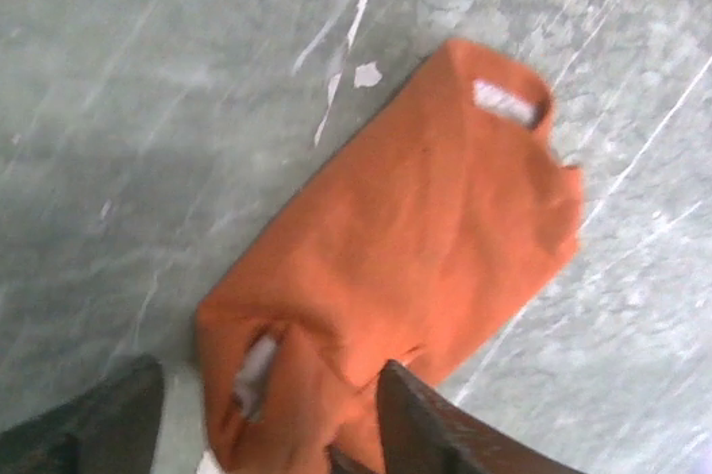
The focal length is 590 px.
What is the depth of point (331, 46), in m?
0.139
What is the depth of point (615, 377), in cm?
34.5
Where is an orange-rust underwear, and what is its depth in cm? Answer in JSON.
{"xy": [401, 253], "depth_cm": 16.0}
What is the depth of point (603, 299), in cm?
28.5
